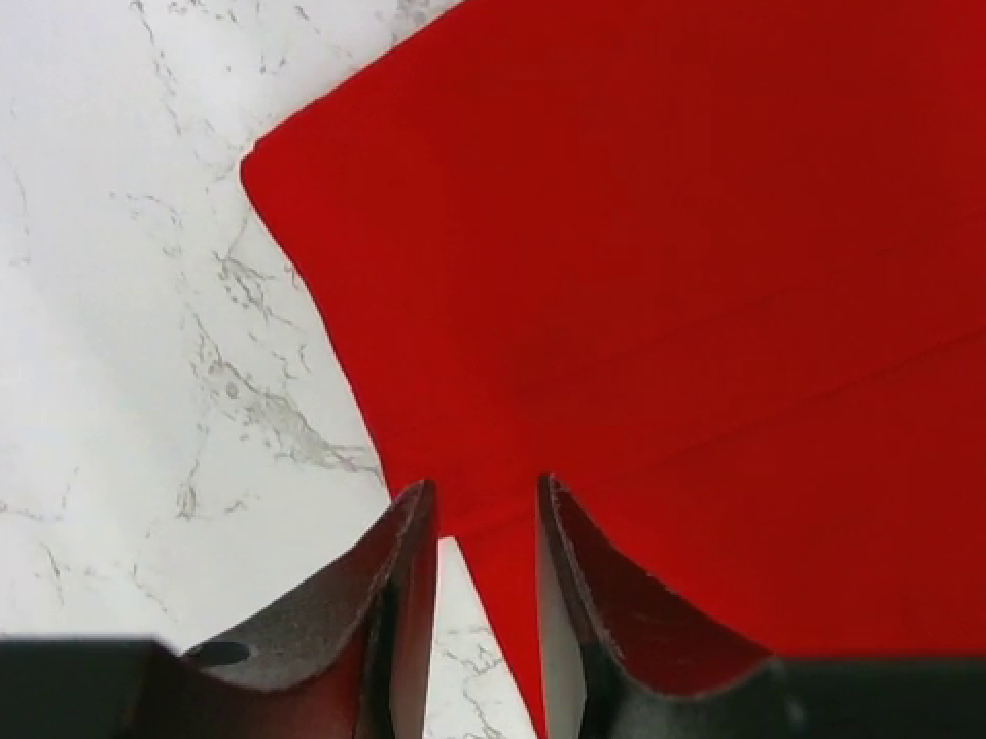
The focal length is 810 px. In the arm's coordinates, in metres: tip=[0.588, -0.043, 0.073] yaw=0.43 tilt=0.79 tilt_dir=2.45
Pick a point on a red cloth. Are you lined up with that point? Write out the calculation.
Red cloth: at (733, 227)
Where the gripper would land, going straight down: (567, 439)
Gap right in the picture ≈ 0.037 m
Gap up in the picture ≈ 0.049 m
Picture right, in the arm's axes = (cos(yaw), sin(yaw)) = (cos(0.43), sin(0.43)) = (0.909, 0.417)
Picture up, in the arm's axes = (-sin(yaw), cos(yaw)) = (-0.417, 0.909)
Move = gap right · picture right + gap up · picture up = 0.037 · (0.909, 0.417) + 0.049 · (-0.417, 0.909) = (0.013, 0.060) m
Target = tip + move = (0.588, -0.043) + (0.013, 0.060) = (0.601, 0.017) m
Distance to move = √(0.013² + 0.060²) = 0.061 m
Lined up (within 0.02 m)? 0.061 ≥ 0.02, so no
